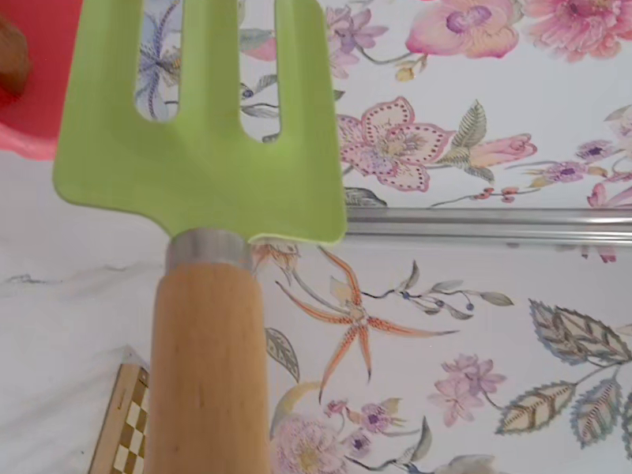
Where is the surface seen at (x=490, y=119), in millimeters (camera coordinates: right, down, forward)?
(182, -115, 659)

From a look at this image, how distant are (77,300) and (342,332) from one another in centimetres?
38.8

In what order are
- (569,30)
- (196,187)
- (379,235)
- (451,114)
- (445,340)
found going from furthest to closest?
(379,235) → (445,340) → (451,114) → (569,30) → (196,187)

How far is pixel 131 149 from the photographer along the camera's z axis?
0.106 metres

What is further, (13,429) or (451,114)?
(451,114)

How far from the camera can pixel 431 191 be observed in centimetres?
77.8

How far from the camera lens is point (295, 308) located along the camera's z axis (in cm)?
80.8

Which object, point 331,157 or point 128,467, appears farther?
point 128,467

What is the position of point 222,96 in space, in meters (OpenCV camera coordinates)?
(-0.021, -0.027, 0.115)

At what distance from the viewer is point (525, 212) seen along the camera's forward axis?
2.594ft

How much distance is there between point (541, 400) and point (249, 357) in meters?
0.703

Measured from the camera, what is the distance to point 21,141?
0.229m

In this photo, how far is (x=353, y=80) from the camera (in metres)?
0.624

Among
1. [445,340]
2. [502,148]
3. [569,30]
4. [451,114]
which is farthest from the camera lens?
[445,340]

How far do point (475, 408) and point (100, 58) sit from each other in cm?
69.5

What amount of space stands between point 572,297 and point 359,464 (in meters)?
0.338

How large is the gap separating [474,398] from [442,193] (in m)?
0.257

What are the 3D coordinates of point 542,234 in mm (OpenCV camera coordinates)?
(284, 3, 777)

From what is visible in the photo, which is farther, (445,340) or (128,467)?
(445,340)

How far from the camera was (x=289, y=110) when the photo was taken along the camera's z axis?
0.124m

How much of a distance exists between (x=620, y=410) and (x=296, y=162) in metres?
0.708

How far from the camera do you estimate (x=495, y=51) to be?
58.1 cm

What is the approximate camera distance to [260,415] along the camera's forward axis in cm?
8.5
